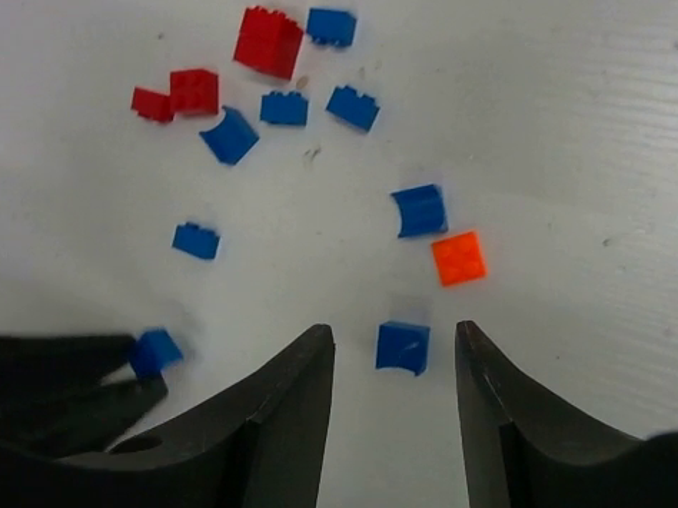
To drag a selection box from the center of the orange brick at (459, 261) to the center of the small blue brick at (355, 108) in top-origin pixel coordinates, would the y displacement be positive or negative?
negative
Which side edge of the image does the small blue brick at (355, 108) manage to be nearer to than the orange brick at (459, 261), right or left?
left
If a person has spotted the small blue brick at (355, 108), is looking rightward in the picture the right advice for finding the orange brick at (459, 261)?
yes
